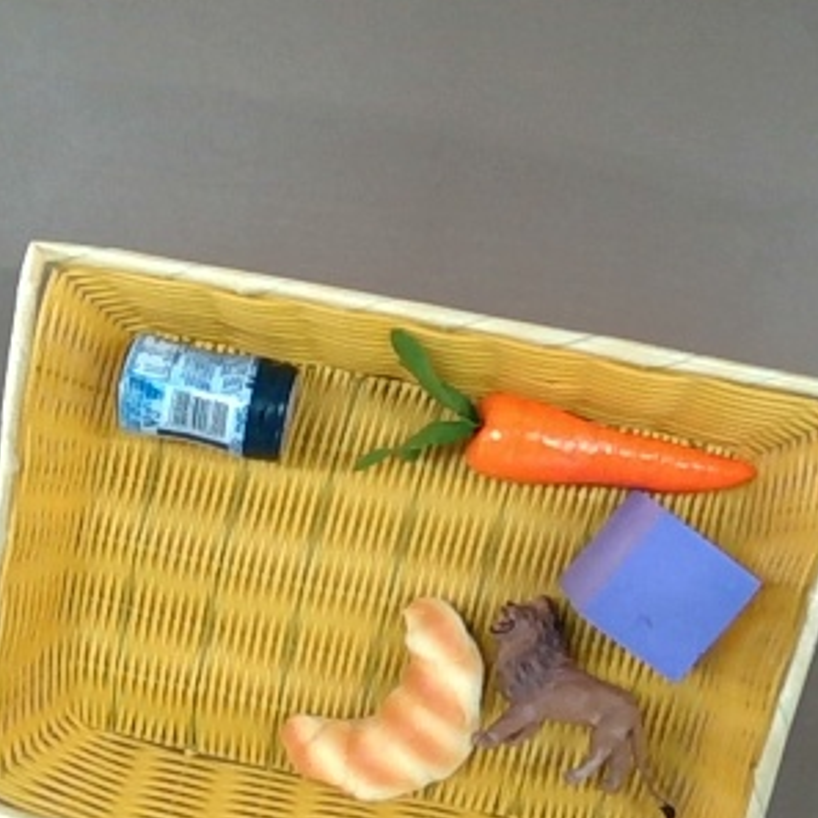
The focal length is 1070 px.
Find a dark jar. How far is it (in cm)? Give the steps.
Location: (207, 397)
Edges: (119, 378), (288, 416)
Size in pixels = √((288 − 119)² + (416 − 378)²) = 173 px
Physical size ≈ 6.9 cm
Distance = focal length × physical size / size in pixels = 1070 × 6.9 / 173 = 42.7 cm
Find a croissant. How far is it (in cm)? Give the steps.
Location: (395, 711)
Edges: (329, 785), (475, 646)
Size in pixels = √((475 − 329)² + (785 − 646)²) = 202 px
Physical size ≈ 8.8 cm
Distance = focal length × physical size / size in pixels = 1070 × 8.8 / 202 = 46.6 cm
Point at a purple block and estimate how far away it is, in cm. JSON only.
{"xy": [662, 585], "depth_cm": 43.7}
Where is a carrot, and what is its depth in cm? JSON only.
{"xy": [599, 450], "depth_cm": 45.1}
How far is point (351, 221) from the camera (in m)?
0.47
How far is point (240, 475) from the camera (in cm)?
48.8
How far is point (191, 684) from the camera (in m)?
0.50
